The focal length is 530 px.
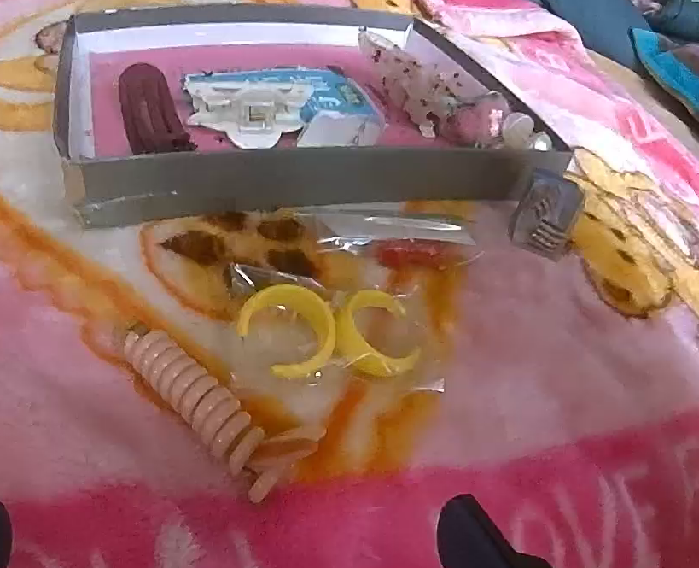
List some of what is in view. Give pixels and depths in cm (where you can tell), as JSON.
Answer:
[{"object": "peach spiral coil", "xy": [200, 405], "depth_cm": 16.6}, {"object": "grey shallow box", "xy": [289, 178], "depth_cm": 25.2}, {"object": "dark red comb", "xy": [147, 105], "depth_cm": 29.5}, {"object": "clear bag", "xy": [324, 327]}, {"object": "small grey-blue box", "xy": [545, 213], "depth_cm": 28.1}]

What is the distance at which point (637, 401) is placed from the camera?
0.232 meters

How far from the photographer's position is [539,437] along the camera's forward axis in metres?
0.205

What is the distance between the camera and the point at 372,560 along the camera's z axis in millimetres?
157

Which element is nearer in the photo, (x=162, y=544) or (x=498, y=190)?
(x=162, y=544)

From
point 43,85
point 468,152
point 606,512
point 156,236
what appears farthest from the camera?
point 43,85

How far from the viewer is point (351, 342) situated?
19.5cm

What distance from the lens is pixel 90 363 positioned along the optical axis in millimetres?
174

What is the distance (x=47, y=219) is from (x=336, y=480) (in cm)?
18.3

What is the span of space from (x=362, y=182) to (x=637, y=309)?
0.180m

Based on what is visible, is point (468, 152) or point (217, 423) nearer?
point (217, 423)

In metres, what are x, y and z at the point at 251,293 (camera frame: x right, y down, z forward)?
(-0.039, 0.004, 0.209)

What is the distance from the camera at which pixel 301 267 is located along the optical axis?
0.232 meters

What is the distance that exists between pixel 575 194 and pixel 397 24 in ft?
0.886

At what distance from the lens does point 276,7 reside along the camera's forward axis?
40.2cm

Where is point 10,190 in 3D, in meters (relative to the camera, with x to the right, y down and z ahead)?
(-0.175, -0.056, 0.235)

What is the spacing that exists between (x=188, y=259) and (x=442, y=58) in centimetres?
32.1

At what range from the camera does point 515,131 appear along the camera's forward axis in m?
0.319
